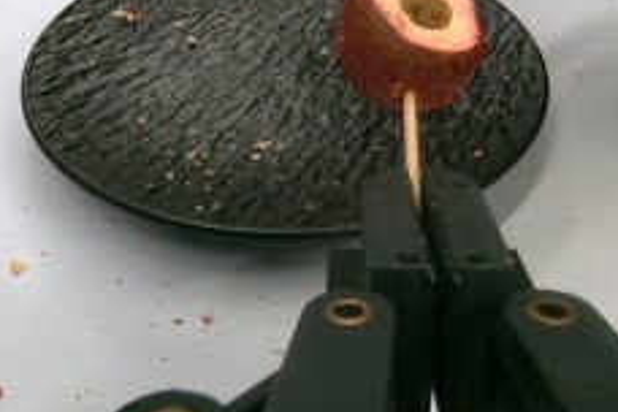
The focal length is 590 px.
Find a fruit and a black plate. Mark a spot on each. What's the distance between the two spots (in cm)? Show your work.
Fruit: at (413, 42), depth ≈ 9.4 cm
Black plate: at (196, 112), depth ≈ 22.9 cm
Offset across the image ≈ 7.1 cm
Depth offset = 22.9 - 9.4 = 13.5 cm
Distance = sqrt(offset across the image^2 + depth offset^2) = sqrt(7.1^2 + 13.5^2) = 15.3 cm
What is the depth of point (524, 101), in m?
0.228
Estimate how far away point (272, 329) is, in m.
0.175
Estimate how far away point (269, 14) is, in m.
0.286
